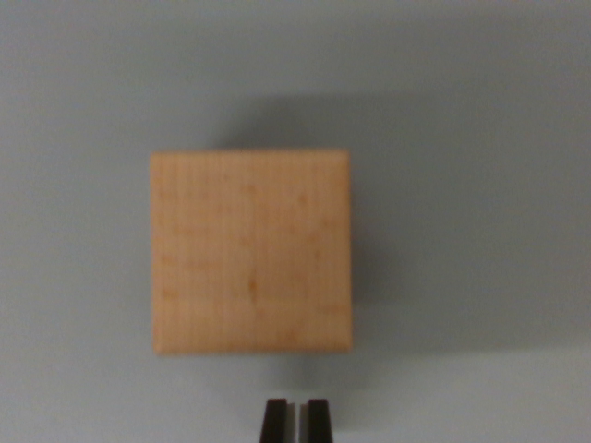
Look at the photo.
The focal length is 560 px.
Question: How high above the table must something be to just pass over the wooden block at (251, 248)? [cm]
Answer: 4.3

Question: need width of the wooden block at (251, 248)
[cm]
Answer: 4.2

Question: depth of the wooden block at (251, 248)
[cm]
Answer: 12.2

